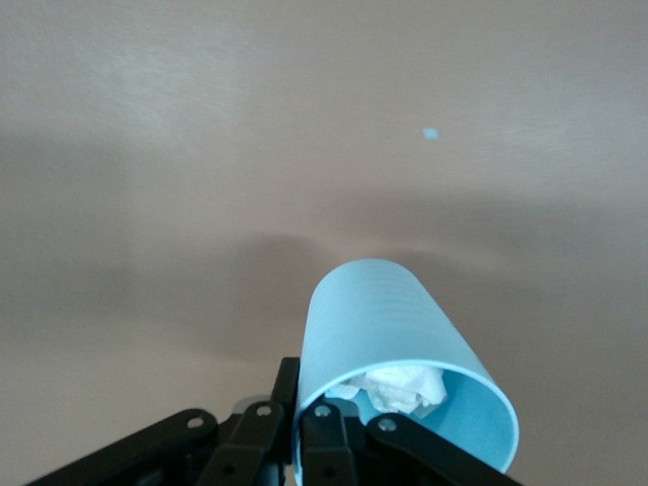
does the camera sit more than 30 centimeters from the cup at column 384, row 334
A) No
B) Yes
A
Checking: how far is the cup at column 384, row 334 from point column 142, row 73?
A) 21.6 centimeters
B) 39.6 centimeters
A
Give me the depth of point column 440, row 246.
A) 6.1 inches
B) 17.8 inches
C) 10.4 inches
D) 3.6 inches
C
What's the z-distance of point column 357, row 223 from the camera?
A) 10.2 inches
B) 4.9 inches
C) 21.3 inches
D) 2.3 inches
A
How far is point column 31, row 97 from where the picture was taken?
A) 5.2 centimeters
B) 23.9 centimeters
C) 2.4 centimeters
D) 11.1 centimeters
B
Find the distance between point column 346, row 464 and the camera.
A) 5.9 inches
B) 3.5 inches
B
